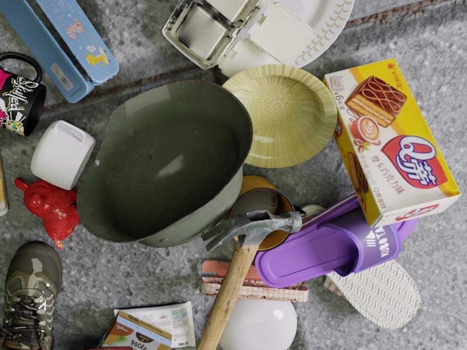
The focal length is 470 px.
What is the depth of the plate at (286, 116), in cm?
71.3
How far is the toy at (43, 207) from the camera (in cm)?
74.9
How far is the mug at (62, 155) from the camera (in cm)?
70.7
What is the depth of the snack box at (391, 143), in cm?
67.5
